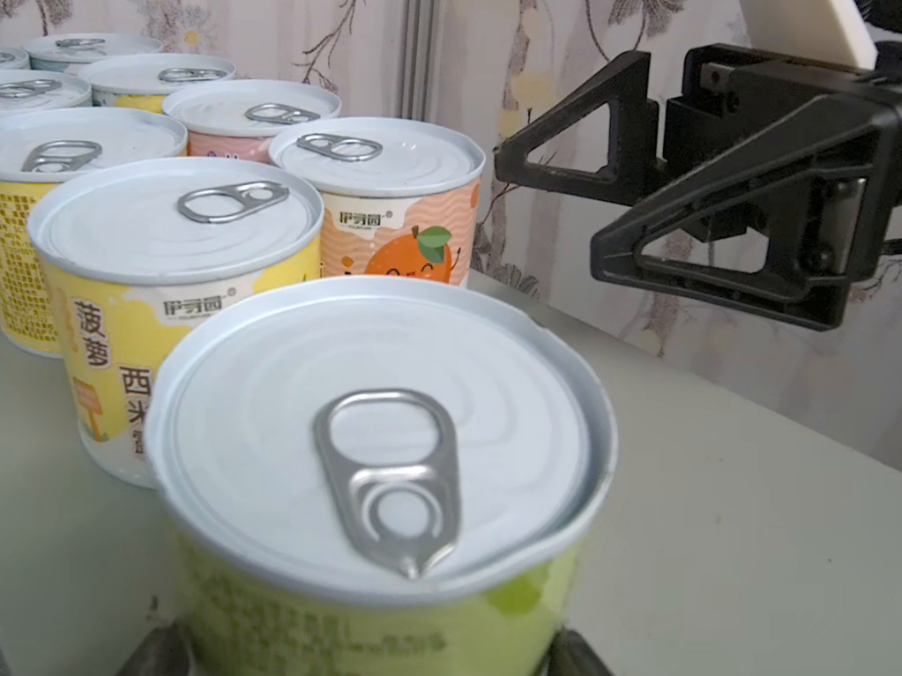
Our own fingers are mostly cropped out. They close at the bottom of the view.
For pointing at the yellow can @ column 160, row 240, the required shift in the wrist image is up.
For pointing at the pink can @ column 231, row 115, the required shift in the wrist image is up.
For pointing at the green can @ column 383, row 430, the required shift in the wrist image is up.
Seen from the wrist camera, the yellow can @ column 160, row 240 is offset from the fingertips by 49 millimetres left.
